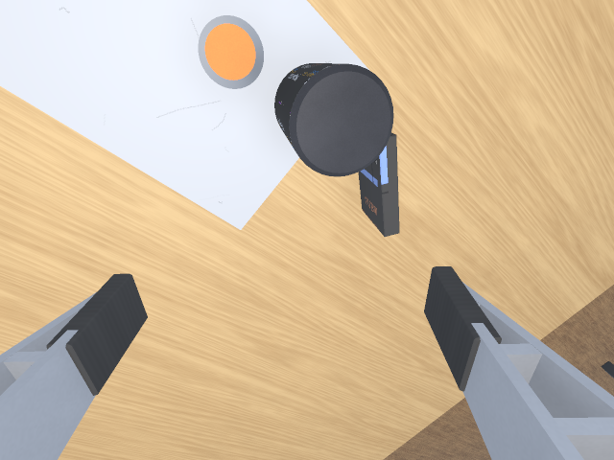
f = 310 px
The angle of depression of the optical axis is 60°.
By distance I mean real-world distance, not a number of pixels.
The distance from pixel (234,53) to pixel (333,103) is 6.7cm.
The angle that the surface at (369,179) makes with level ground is 90°.
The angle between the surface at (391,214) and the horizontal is 0°.
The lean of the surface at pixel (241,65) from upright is 90°.
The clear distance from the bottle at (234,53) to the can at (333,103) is 2.3cm.
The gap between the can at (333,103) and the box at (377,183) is 1.1cm.
